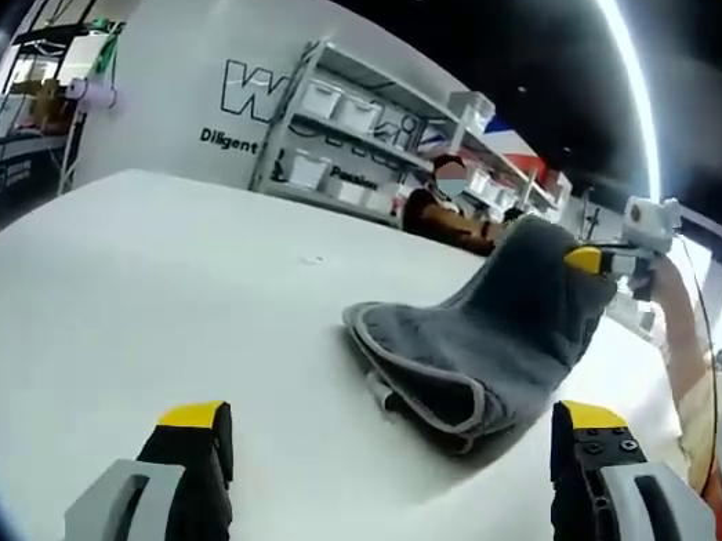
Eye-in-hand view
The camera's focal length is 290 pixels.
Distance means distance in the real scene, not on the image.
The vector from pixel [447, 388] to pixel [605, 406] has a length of twelve inches.
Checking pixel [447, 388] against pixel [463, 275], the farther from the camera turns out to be pixel [463, 275].
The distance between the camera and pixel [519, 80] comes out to ninety-seven inches.
